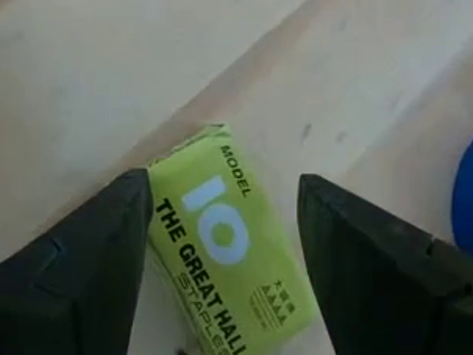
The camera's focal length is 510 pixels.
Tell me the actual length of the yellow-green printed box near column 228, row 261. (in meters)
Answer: 0.051
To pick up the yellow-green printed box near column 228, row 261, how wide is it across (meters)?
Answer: 0.027
